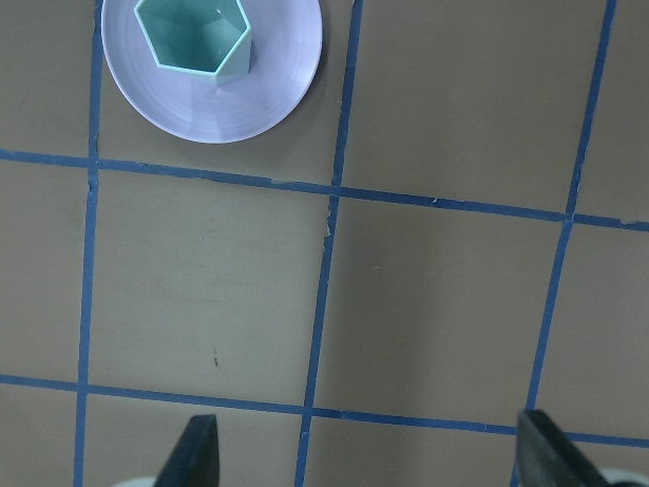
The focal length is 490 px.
depth from camera for the plate at pixel (270,94)
[mm] Number only.
472

Taking depth into account, what's the distance between the plate at pixel (270,94) and pixel (569,144) in mm? Number only.
300

Depth estimate for pixel (262,348), please. [mm] Number only.
519

Can you tell if pixel (533,394) is more than 1300 mm away from the camera?
No.

Estimate the distance that separates pixel (464,451) and pixel (262,348). [mm] Number only.
252

